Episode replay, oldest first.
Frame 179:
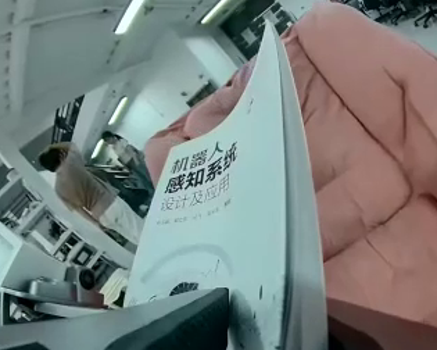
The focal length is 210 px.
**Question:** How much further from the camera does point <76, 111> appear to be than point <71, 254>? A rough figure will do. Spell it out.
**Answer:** two hundred sixty-two centimetres

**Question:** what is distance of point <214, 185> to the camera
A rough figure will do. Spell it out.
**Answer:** fifteen centimetres

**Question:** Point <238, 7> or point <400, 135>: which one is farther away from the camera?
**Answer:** point <238, 7>

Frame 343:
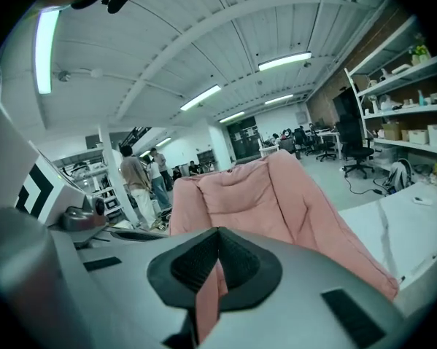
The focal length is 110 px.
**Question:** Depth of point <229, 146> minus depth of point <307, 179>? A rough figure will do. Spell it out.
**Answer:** four hundred seventy-seven centimetres

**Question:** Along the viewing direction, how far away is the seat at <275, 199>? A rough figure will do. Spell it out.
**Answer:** forty-eight centimetres

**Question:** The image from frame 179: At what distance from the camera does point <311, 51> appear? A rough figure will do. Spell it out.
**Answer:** forty-three centimetres

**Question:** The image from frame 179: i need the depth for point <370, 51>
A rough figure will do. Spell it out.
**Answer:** thirty-one centimetres

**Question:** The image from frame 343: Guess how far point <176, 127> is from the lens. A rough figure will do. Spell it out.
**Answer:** four hundred twenty-five centimetres

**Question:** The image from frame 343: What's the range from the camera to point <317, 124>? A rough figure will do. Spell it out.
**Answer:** three hundred forty-six centimetres

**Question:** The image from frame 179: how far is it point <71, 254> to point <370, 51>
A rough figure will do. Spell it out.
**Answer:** two hundred ninety-three centimetres

